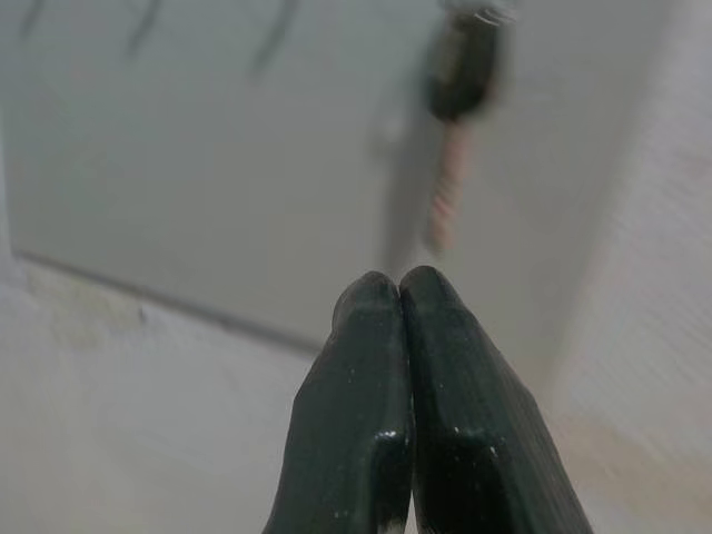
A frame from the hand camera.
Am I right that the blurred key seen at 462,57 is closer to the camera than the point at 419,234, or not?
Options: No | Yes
Yes

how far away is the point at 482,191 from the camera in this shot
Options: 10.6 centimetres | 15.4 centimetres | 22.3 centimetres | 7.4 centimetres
15.4 centimetres

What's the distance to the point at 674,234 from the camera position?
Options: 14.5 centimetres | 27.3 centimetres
14.5 centimetres

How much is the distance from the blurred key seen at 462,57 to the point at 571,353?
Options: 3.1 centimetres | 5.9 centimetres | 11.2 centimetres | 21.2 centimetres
11.2 centimetres

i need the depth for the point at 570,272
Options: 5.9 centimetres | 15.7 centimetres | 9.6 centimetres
15.7 centimetres

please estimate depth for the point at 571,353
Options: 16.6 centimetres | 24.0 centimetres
16.6 centimetres

